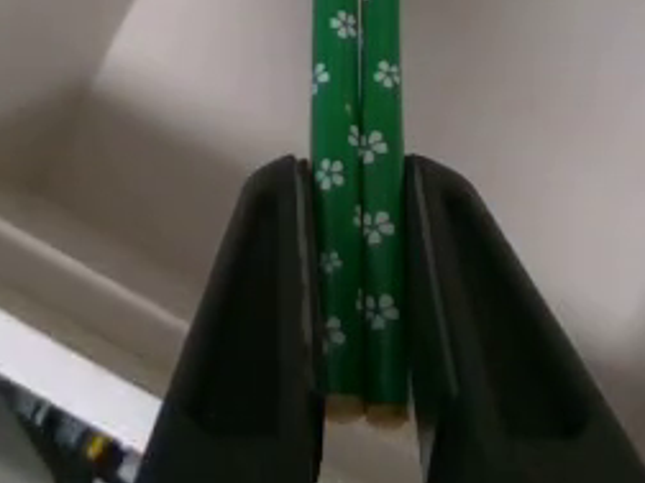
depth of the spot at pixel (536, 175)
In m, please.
0.425 m
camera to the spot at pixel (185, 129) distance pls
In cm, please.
42.9 cm
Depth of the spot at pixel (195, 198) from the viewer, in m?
0.428 m
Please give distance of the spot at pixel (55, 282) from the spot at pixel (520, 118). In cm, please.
24.7 cm
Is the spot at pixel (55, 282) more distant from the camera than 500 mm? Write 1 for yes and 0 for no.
0
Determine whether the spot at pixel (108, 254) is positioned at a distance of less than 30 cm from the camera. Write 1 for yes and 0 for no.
0
